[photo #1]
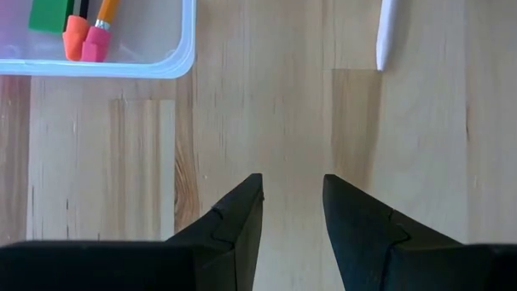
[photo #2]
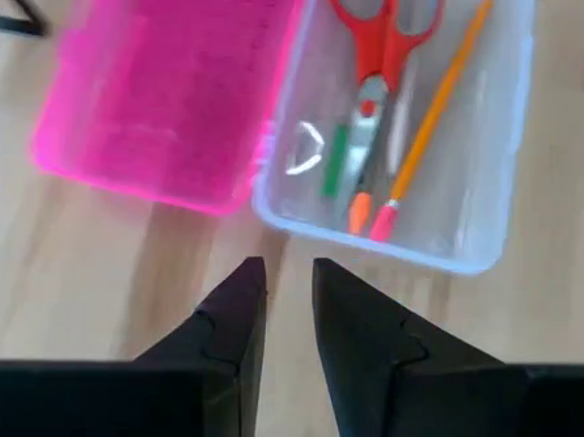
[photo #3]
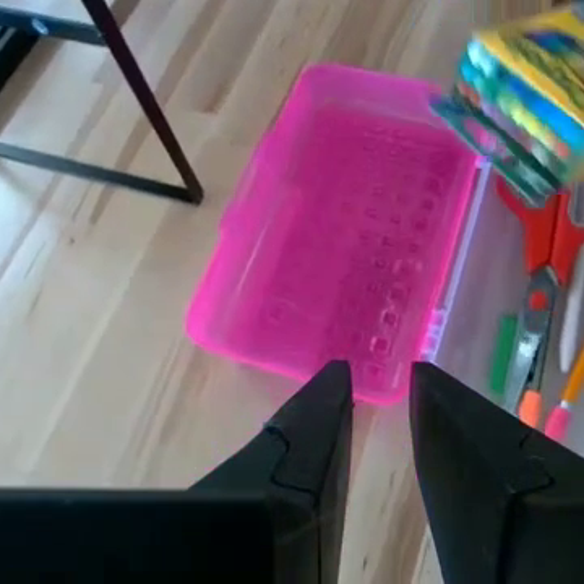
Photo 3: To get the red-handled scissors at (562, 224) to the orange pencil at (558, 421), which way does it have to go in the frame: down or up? down
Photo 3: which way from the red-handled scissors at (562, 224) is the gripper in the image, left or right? left
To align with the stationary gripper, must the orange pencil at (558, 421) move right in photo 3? no
